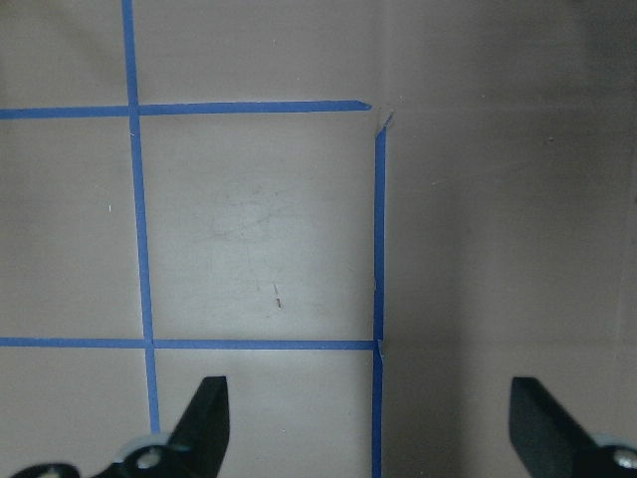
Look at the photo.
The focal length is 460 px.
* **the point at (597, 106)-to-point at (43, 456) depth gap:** 80 mm
